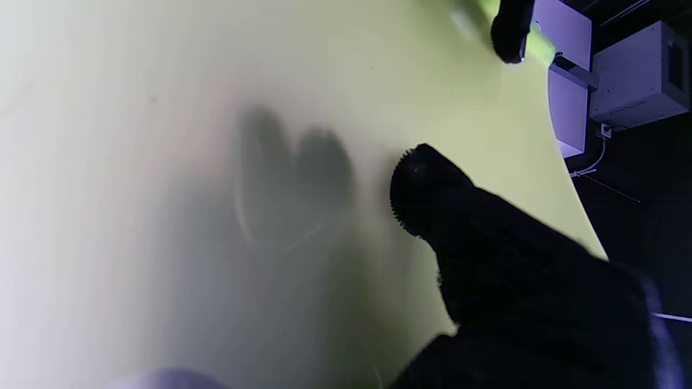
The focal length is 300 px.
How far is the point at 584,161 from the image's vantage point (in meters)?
2.167

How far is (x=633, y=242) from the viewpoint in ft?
7.431

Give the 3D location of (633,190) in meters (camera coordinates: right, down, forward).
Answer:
(2.394, -0.063, 2.363)

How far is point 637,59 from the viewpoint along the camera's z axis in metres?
1.923

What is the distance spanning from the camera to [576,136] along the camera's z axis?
207.7cm

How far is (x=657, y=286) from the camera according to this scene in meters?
2.016

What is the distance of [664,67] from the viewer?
179.4 centimetres

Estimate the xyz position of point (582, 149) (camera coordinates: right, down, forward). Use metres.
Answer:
(1.748, -0.350, 2.098)

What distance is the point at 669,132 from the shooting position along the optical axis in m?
2.280

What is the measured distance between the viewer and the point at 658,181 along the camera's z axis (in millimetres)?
2307

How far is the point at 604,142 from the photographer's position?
2153 millimetres

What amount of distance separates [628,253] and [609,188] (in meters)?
0.517

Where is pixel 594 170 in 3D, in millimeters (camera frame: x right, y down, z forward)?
(1932, -205, 2209)
